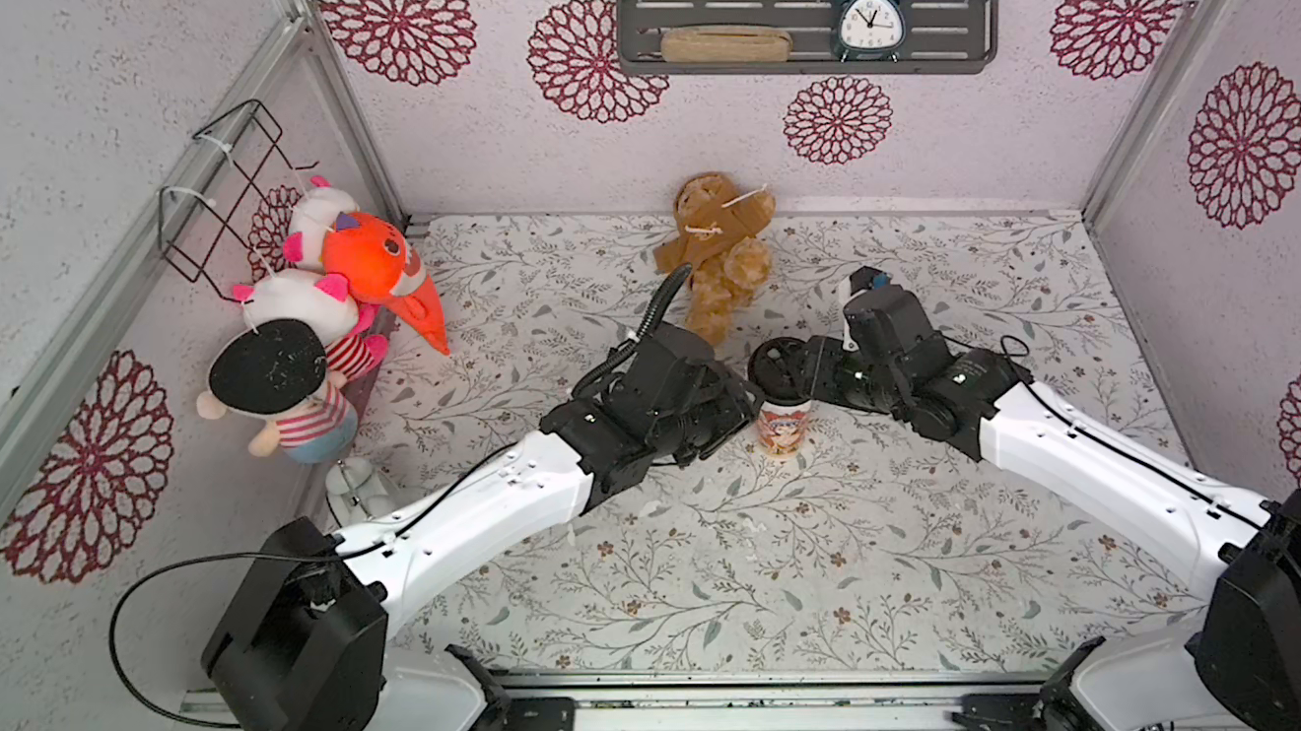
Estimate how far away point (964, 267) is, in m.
1.179
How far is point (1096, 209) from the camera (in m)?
1.247
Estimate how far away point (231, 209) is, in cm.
79.6
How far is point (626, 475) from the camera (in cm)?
60.3
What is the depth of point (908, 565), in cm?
87.2
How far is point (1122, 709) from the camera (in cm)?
61.1
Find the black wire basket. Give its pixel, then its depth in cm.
(211, 238), 76.6 cm
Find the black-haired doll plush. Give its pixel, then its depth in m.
(279, 370), 0.780 m
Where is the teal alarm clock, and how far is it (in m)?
(869, 15), 0.915 m
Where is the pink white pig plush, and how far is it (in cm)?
(302, 291), 85.8 cm
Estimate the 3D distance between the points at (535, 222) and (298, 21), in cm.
44.1
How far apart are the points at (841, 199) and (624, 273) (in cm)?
39.7
